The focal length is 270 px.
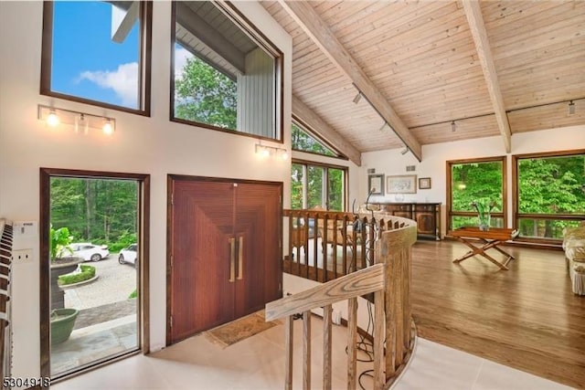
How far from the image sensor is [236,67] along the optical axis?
14.2 feet

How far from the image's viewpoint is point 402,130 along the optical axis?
6.71 metres

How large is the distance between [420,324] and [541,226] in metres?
5.61

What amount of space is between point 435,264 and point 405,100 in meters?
3.46

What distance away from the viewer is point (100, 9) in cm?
295

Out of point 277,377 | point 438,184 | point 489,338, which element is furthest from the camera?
point 438,184

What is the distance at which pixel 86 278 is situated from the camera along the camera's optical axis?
2914mm

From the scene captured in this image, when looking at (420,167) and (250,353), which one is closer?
(250,353)

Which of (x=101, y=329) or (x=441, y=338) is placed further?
(x=101, y=329)

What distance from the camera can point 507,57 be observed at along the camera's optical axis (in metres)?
4.41

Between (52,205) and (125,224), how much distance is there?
0.68 m

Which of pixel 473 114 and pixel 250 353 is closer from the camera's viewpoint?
pixel 250 353

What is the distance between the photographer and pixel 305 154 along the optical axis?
23.2 feet

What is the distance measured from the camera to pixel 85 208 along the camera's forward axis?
9.43ft

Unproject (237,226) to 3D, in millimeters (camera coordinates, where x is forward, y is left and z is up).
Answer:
(4047, 816, -472)

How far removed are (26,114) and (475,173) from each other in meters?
8.26

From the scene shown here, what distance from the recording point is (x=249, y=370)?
285cm

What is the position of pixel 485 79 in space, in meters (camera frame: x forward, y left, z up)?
(4.55, -3.20, 1.92)

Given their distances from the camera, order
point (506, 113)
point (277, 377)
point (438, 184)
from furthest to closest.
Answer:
point (438, 184) > point (506, 113) > point (277, 377)

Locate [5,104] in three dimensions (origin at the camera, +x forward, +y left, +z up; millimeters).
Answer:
(2322, 2433, 766)

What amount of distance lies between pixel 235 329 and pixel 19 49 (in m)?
3.73

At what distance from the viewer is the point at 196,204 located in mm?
3596

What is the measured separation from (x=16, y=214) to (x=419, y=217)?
739 centimetres
